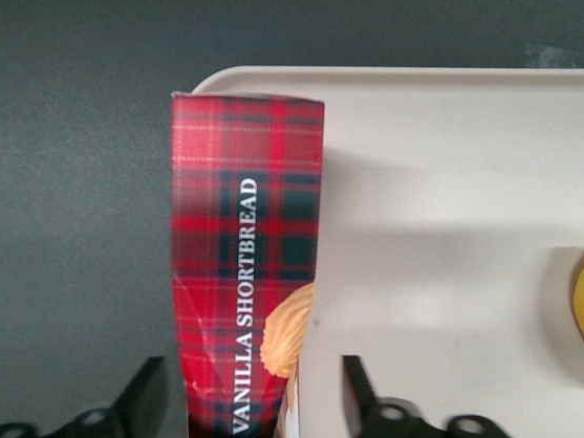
Point 82,347 or the red cookie box located at 246,241: which one is nearer the camera?
red cookie box located at 246,241
Does point 346,16 fall at a range of less than 10 centimetres from the camera? Return a boolean.
False
Tell me the distance from the viewpoint to point 496,342. Report lengths in cm.
22.1
How far from the camera would you say point 300,160 is in cm?
10.6
What's the distance from my viewpoint to point 187,50 in cm?
20.3
Depth of point 119,301 from the viewer in cm?
20.4
Tell me how far into the scene point 67,360 sits, measured from the camera. Report lengths in cm.
20.3
